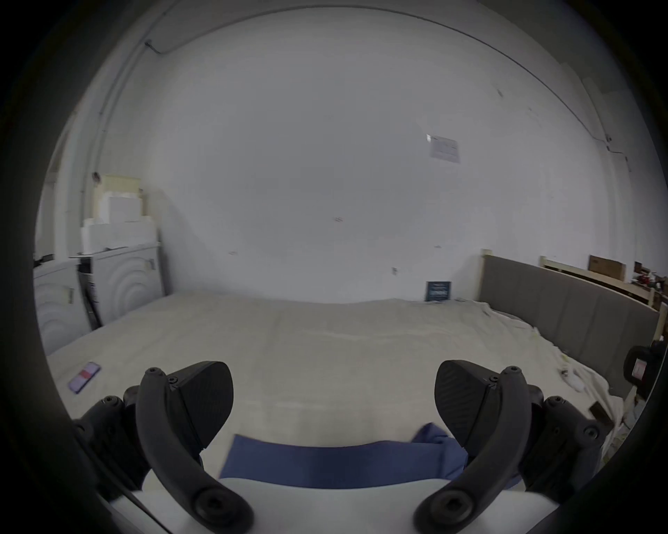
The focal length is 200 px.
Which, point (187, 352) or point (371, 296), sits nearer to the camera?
point (187, 352)

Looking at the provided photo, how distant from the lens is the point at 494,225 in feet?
3.416

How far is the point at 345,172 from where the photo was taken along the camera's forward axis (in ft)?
3.331

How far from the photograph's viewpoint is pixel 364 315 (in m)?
0.904

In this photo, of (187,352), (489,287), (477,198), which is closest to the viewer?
(187,352)

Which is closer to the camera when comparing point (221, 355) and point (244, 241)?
point (221, 355)

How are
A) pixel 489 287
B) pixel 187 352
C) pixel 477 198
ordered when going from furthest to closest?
pixel 477 198, pixel 489 287, pixel 187 352

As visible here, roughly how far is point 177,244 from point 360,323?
132.3 cm

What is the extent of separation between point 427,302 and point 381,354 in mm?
591

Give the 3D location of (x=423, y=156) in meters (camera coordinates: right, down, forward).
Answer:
(0.531, -0.662, 0.981)

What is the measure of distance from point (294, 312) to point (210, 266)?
0.687 m

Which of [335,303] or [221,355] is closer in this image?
[221,355]

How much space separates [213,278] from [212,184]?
2.033 feet

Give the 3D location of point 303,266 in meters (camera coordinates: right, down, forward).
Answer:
(-0.177, -0.007, 1.115)

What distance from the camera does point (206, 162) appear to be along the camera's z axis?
1.000 m

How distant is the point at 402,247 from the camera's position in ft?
3.568

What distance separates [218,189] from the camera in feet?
3.405

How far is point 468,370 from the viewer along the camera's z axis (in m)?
0.064

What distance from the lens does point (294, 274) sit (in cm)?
112.3

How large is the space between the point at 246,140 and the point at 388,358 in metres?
1.349

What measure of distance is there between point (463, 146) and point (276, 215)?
1283mm

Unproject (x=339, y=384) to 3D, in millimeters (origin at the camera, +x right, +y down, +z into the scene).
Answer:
(11, 307, 461)

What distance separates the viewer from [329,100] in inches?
36.14
